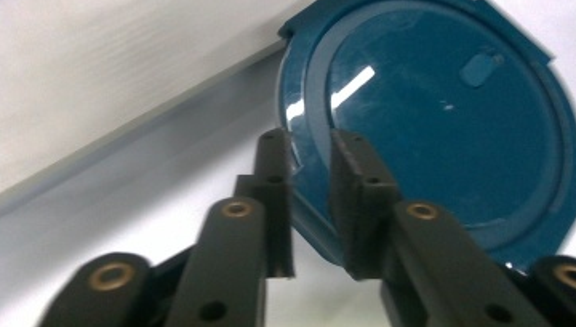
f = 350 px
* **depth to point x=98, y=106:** 0.180 metres
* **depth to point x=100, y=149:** 0.187 metres
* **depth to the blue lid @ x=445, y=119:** 0.154 metres
